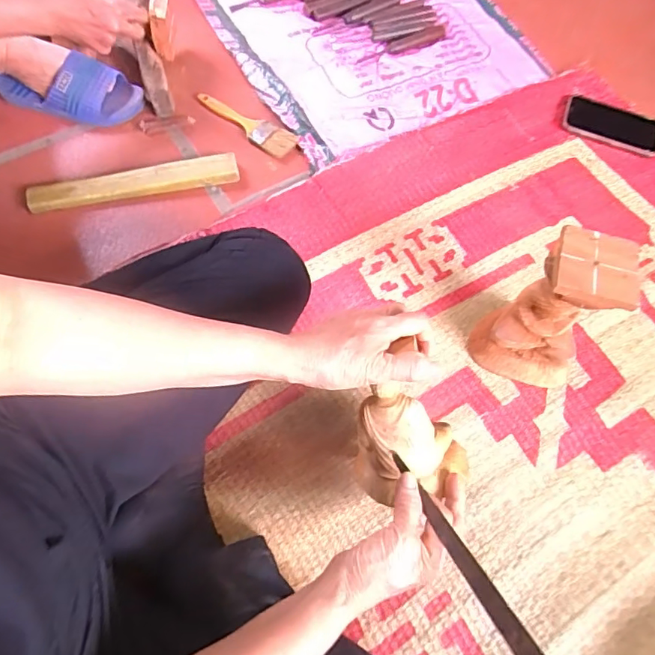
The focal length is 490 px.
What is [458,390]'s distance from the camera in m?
0.59

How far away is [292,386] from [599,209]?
0.51 metres

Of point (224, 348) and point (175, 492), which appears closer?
point (224, 348)

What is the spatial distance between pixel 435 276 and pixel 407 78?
356 millimetres

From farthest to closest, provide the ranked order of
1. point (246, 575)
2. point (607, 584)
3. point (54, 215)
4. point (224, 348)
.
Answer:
point (54, 215)
point (607, 584)
point (246, 575)
point (224, 348)

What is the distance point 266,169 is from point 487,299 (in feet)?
1.20

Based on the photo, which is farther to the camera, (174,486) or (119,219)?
(119,219)

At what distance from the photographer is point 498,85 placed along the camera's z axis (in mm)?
790

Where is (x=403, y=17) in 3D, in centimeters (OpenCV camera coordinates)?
(13.1, -53.4, 85.2)

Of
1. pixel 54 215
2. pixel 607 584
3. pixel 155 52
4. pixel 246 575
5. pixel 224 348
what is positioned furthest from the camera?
pixel 155 52

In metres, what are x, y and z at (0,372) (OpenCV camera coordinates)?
(-0.210, 0.029, 0.317)

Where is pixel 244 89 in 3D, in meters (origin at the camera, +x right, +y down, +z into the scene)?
(-0.131, -0.377, 0.784)

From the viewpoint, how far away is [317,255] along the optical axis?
0.66 metres

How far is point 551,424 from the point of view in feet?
1.90

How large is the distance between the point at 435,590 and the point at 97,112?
77.3 cm

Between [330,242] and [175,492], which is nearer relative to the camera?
[175,492]

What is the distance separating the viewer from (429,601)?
1.640ft

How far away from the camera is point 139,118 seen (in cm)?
74.7

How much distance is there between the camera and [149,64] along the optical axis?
0.74 meters

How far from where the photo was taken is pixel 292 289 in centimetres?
54.7

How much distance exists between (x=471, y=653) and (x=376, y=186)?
0.57m

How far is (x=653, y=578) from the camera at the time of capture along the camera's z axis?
505 mm

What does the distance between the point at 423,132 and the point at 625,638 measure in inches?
26.60
